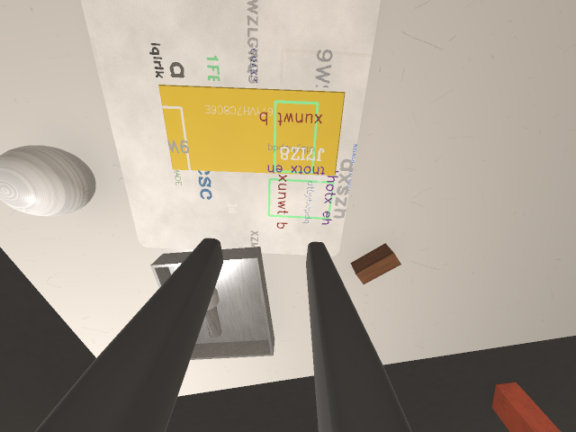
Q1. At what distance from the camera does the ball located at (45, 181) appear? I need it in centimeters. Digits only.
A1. 16.8

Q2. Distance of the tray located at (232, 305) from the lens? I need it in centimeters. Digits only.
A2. 27.7

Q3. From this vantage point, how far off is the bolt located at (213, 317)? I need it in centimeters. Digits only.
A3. 26.2

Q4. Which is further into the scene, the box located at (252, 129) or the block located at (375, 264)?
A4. block

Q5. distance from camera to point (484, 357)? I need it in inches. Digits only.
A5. 52.9

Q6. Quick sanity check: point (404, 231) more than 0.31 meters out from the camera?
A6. no

